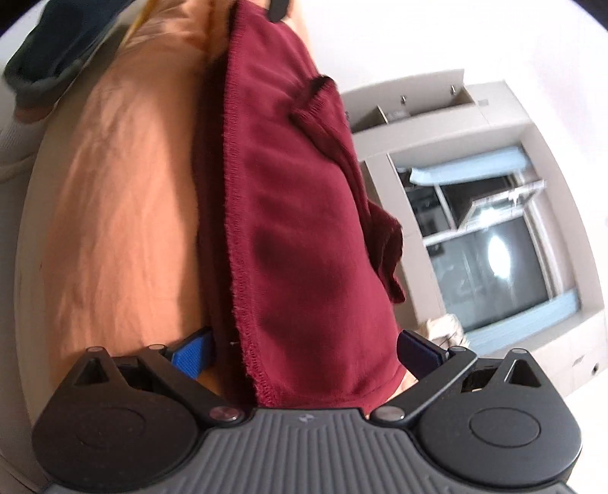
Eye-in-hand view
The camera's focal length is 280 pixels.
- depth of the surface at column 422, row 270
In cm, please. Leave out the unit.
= 190.9
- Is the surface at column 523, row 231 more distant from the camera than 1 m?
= yes
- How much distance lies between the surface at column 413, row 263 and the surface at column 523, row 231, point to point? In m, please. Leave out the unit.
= 1.712
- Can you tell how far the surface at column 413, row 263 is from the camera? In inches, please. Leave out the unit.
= 76.2
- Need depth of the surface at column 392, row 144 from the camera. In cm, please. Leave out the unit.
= 209.4
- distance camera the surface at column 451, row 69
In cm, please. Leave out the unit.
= 182.8
